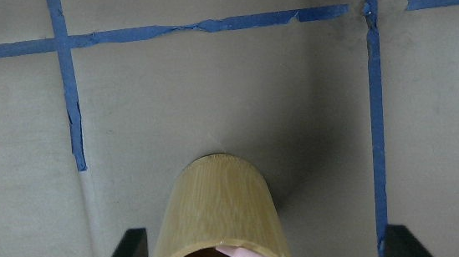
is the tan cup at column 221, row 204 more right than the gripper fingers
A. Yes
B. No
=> B
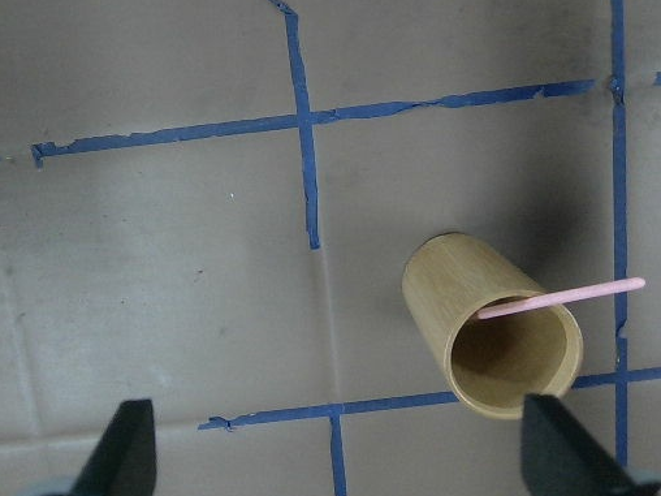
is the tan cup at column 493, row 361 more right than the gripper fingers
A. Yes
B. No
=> A
